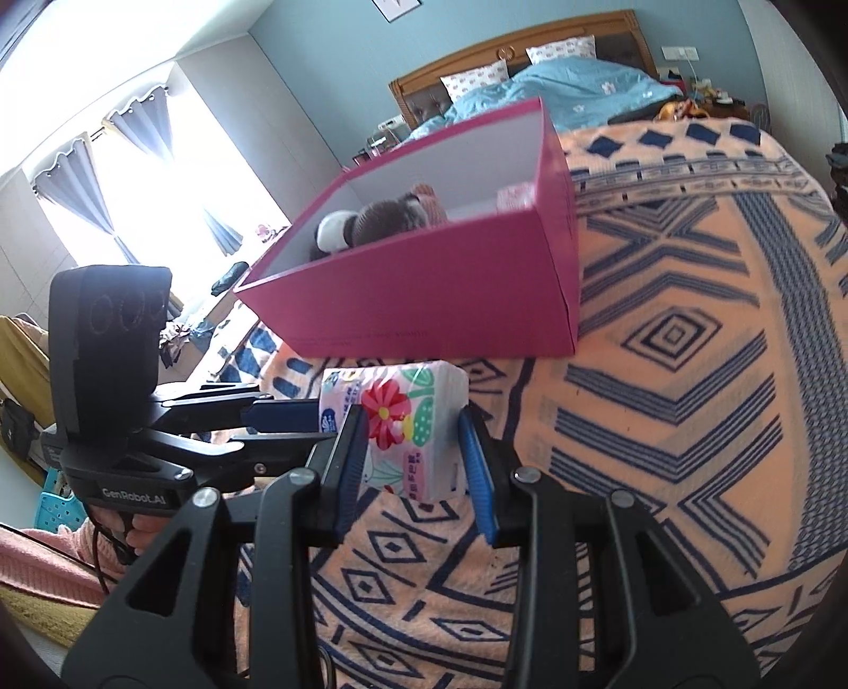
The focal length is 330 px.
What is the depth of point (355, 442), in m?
0.096
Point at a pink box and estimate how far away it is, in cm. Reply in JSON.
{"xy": [487, 283], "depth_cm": 16.5}
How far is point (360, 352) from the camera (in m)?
0.285
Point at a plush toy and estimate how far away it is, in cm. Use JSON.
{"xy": [343, 230], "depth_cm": 29.2}
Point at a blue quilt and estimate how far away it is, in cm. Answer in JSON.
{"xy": [584, 91], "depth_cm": 102.2}
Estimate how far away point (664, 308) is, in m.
0.164
